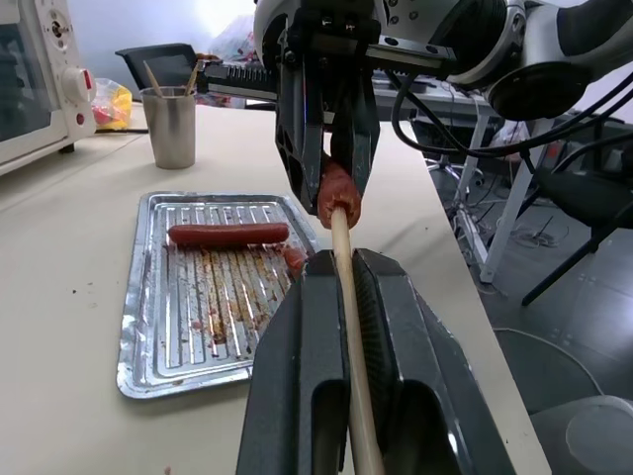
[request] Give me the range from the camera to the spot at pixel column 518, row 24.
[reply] 10.5 inches
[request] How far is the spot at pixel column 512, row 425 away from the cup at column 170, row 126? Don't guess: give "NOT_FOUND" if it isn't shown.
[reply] 17.6 inches
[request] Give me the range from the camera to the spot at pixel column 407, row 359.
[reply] 2.4 inches
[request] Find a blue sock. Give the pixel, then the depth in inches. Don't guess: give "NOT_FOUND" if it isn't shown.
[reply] NOT_FOUND
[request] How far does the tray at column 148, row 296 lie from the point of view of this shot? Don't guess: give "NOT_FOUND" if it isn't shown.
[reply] 9.8 inches
